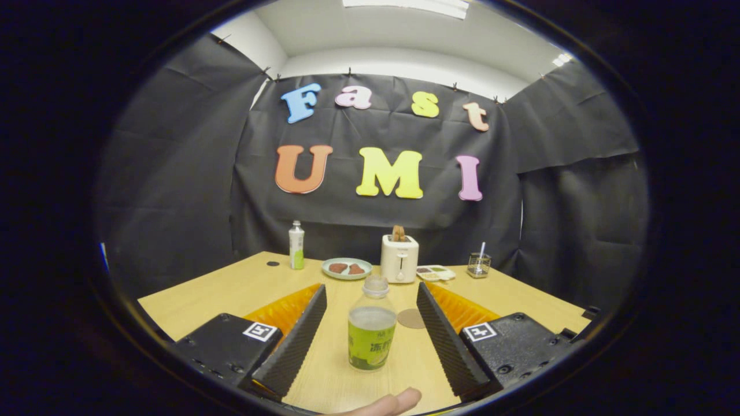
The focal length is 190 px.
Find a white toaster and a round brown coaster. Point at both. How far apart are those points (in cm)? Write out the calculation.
White toaster: at (399, 258), depth: about 61.1 cm
Round brown coaster: at (411, 318), depth: about 36.8 cm
Gap across the image: about 11.1 cm
Depth gap = 61.1 - 36.8 = 24.3 cm
Straight-line distance = sqrt(gap across the image^2 + depth gap^2) = sqrt(11.1^2 + 24.3^2) = 26.7 cm
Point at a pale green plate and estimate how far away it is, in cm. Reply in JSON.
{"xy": [347, 268], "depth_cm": 72.5}
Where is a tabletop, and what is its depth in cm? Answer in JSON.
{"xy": [231, 289], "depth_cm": 35.7}
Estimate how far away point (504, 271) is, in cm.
95.1
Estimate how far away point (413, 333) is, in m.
0.30
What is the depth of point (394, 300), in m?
0.48
